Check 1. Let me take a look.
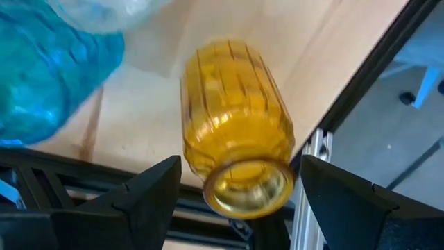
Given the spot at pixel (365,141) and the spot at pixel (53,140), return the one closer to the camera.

The spot at pixel (53,140), it seems.

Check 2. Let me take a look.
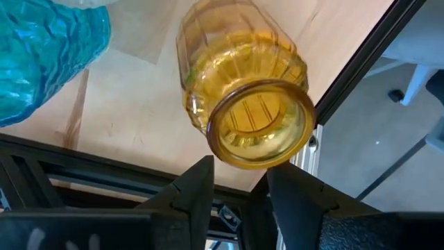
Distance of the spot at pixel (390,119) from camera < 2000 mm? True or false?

True

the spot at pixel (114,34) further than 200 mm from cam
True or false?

False

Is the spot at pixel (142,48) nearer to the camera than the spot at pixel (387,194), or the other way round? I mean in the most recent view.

Closer: the spot at pixel (142,48)

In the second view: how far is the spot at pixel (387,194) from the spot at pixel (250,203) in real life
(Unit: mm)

Around 2034 mm, point to point.

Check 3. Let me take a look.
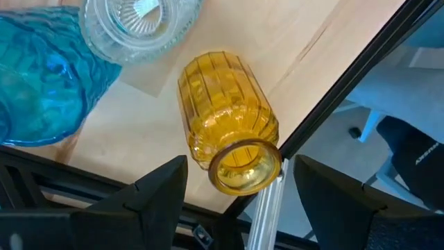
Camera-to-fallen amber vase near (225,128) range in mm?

114 mm from the camera.

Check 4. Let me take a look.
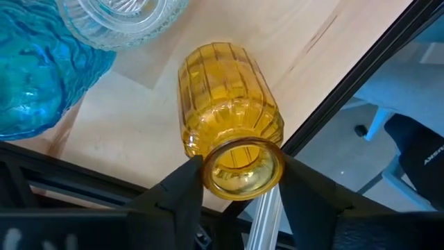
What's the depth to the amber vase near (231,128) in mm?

It's about 102 mm away.

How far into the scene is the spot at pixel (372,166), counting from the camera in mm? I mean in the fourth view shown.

About 1527 mm.

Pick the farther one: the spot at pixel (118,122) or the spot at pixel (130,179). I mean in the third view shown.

The spot at pixel (130,179) is further.

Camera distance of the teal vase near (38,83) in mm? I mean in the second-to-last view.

Somewhere near 97 mm.

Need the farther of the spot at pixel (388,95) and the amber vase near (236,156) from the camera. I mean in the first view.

The farther one is the spot at pixel (388,95).

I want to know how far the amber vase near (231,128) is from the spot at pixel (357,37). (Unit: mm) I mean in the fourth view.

Around 157 mm.

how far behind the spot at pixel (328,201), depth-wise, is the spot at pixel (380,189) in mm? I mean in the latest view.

About 1615 mm further away.

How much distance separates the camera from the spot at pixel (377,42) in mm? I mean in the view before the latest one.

204 mm or so.

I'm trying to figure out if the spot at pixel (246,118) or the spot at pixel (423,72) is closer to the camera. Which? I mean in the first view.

The closer one is the spot at pixel (246,118).

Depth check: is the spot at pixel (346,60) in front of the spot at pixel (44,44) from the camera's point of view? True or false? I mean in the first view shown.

False

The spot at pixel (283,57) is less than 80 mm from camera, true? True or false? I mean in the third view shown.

False

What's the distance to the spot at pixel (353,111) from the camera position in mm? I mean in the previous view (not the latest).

The depth is 1267 mm.

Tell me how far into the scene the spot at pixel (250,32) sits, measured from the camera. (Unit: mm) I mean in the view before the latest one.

About 184 mm.

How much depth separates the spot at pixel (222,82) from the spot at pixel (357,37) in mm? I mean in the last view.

By about 73 mm.

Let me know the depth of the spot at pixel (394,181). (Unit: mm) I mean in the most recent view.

Somewhere near 830 mm.

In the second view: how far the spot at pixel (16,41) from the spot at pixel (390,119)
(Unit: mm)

Around 1629 mm, point to point.

